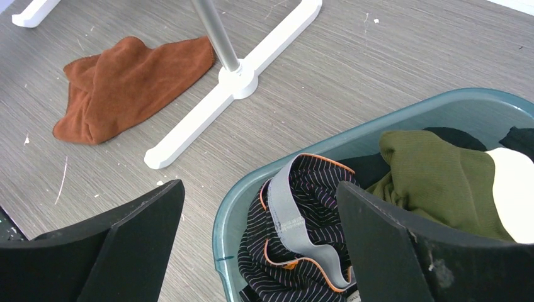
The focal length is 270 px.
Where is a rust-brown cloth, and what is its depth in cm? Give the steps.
Position in the image: (128, 80)
Endpoints: (111, 48), (146, 118)
Size in pixels = sqrt((146 - 111)^2 + (118 - 48)^2) = 78 px
Real size: about 12.7 cm
Depth = focal length * real size / size in pixels = 270 * 12.7 / 78 = 44.0 cm
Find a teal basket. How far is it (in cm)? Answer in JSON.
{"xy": [481, 111], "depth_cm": 28.8}
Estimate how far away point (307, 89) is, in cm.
41.3
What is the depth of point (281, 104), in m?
0.41
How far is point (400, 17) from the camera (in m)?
0.42
